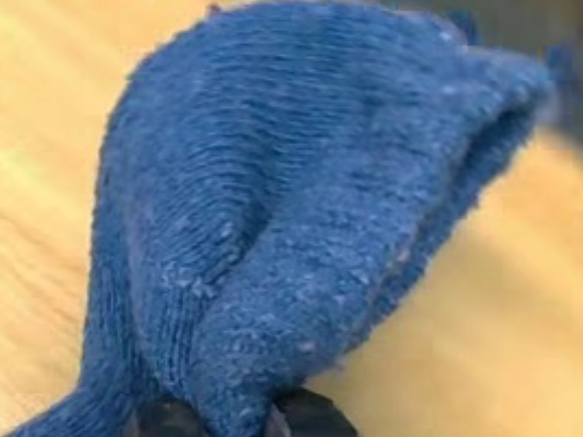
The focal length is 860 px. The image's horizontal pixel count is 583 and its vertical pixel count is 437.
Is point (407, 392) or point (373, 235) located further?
point (407, 392)

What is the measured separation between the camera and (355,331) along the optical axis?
0.094 meters

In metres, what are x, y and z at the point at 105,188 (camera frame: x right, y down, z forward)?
(-0.023, -0.004, 0.106)

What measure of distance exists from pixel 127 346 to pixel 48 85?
0.058 m

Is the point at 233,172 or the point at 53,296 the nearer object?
the point at 233,172

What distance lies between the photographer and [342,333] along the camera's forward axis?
0.300ft

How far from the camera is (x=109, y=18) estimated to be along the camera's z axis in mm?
149

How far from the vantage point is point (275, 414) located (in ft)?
0.278

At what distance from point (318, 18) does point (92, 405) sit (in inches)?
2.07

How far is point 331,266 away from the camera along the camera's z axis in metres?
0.090

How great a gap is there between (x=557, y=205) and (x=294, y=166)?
0.255 ft

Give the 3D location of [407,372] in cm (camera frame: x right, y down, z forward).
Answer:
(1.8, 2.4, 13.7)

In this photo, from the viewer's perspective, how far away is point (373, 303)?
95 millimetres

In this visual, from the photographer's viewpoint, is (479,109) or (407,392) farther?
(407,392)

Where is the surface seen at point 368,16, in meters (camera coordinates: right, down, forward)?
(0.008, -0.022, 0.100)

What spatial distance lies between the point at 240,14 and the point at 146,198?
0.024m

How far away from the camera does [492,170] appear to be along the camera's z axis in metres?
0.102

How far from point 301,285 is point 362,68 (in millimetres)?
26

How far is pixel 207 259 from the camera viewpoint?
0.093 meters

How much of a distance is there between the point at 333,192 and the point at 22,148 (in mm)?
63

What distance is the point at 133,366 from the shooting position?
0.330 ft
